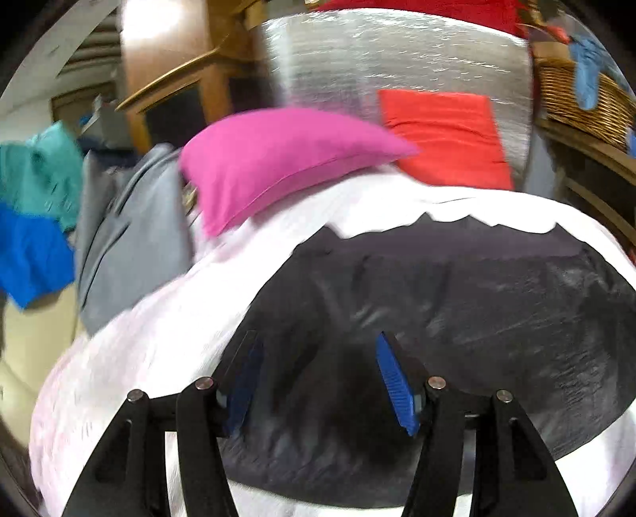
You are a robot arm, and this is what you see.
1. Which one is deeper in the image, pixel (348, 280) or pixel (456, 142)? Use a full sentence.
Depth comparison of pixel (456, 142) and pixel (348, 280): the farther is pixel (456, 142).
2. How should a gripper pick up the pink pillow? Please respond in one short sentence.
Pinch a corner or edge of the pillow firmly and lift it slowly.
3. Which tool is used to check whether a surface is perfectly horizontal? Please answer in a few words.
A spirit level
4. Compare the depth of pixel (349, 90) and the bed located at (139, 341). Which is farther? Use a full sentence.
Of pixel (349, 90) and the bed located at (139, 341), the more remote from the camera is pixel (349, 90).
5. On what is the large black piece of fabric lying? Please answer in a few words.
On the white bedding
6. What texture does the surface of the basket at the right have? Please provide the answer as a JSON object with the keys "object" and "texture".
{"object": "basket", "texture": "woven"}
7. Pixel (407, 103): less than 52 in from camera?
Yes.
